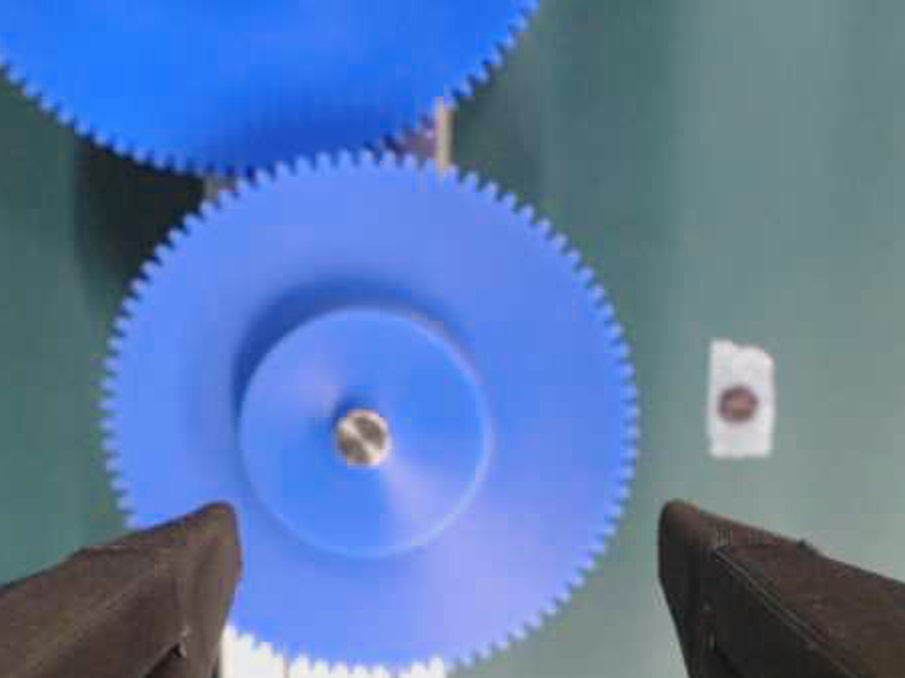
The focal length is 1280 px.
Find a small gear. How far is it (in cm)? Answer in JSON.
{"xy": [368, 356], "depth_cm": 28.4}
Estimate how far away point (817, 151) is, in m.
0.35
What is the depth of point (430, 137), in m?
0.32
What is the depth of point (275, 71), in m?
0.30
